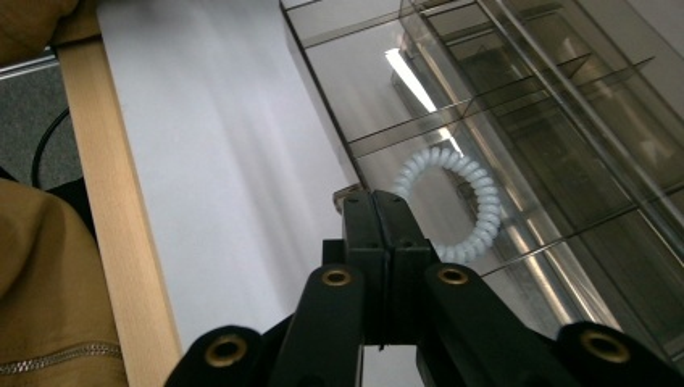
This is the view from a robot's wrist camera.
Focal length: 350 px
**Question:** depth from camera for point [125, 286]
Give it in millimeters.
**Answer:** 224mm

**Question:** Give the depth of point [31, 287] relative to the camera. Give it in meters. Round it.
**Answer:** 0.23m

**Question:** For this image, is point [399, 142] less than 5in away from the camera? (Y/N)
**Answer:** N

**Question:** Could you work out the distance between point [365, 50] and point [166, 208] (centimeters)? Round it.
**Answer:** 19cm

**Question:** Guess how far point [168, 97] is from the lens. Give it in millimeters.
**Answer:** 255mm

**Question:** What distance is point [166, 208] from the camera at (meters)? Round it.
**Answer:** 0.22m

